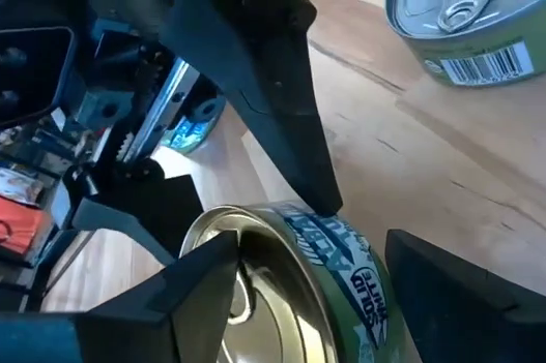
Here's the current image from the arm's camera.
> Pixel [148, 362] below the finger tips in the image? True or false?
True.
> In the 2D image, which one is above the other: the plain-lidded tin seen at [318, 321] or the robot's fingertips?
The robot's fingertips appear above the plain-lidded tin seen at [318, 321] in the 2D image.
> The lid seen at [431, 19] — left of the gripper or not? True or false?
false
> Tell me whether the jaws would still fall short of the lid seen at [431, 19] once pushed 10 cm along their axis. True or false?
false
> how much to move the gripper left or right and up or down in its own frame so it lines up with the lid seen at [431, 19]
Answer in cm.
Aligning the claw with the lid seen at [431, 19] in the gripper's own frame takes 4.5 cm to the right and 7.2 cm up.
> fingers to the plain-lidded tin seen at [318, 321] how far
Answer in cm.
About 2.9 cm from the plain-lidded tin seen at [318, 321].
